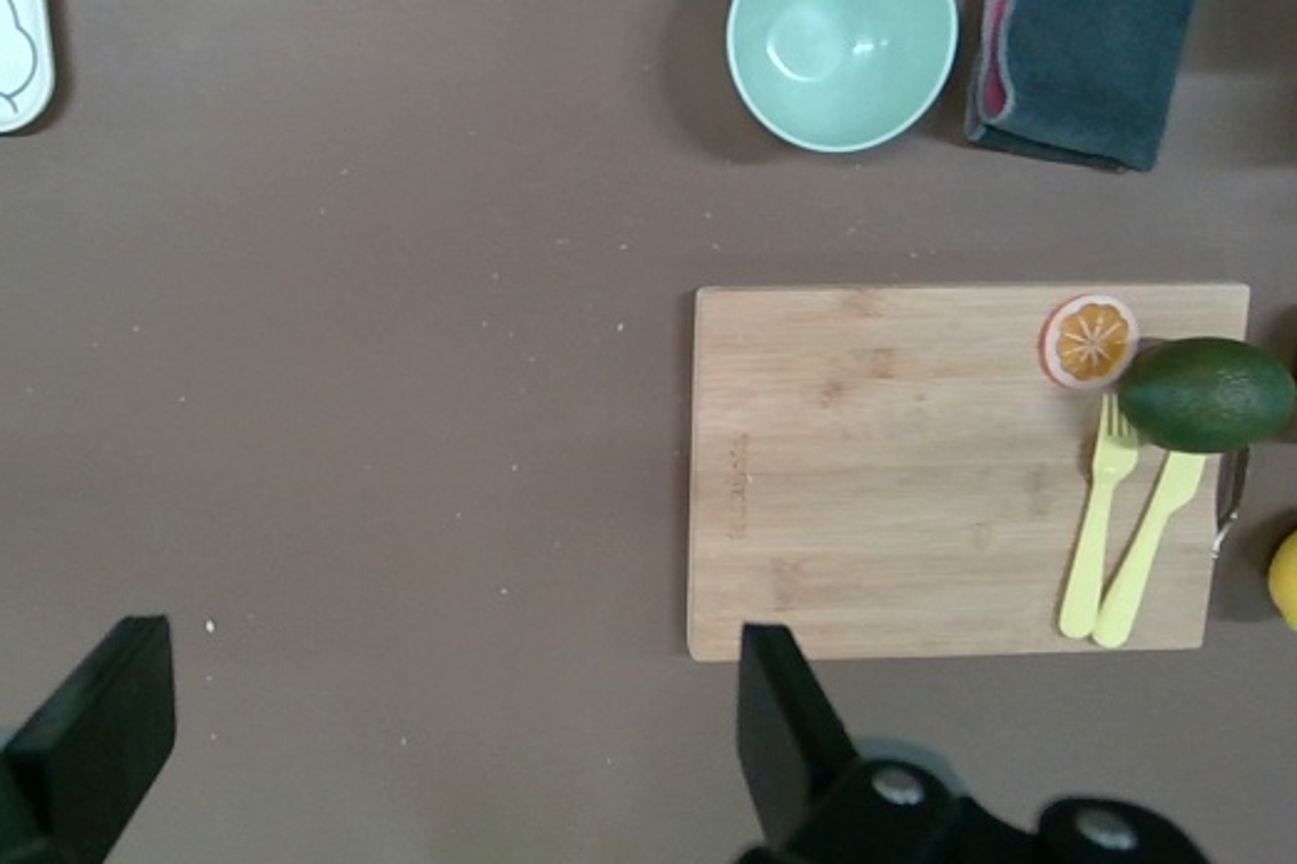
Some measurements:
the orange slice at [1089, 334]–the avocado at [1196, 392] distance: 6.3cm
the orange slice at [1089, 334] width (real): 5.7cm
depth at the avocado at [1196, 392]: 51.9cm
